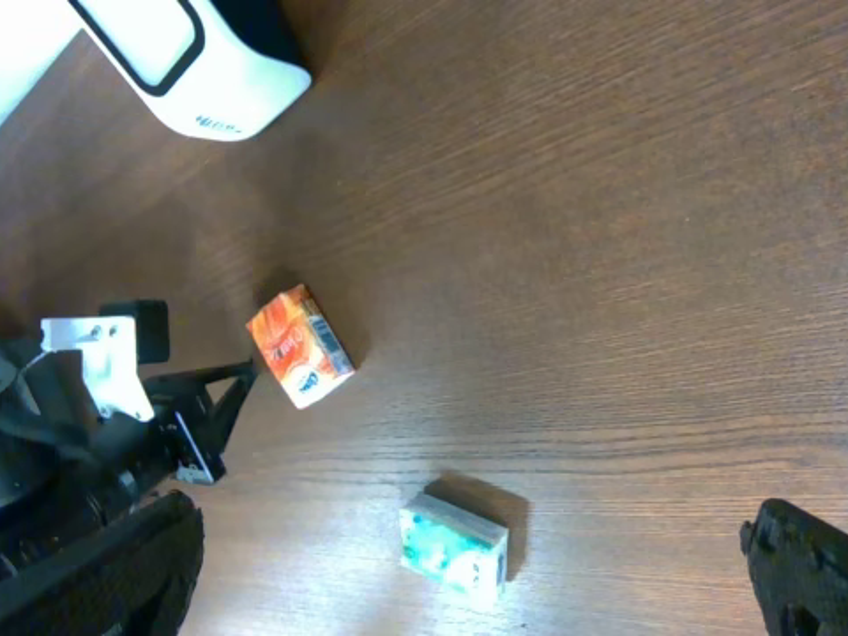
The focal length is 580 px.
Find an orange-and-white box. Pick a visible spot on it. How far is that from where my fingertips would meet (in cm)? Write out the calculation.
Where the fingertips would meet: pixel (472, 527), depth ≈ 9.5 cm
Orange-and-white box: pixel (304, 354), depth ≈ 40.7 cm
Forward = object depth - fingertip depth = 40.7 - 9.5 = 31.2 cm
Right of the fingertips ≈ -12.0 cm
Down from the fingertips ≈ -0.8 cm
Total distance = sqrt(forward^2 + right^2 + down^2) = sqrt(31.2^2 + (-12.0)^2 + (-0.8)^2) = 33.4 cm
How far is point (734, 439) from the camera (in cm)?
28.9
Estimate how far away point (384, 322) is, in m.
0.387
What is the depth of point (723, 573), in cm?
31.3
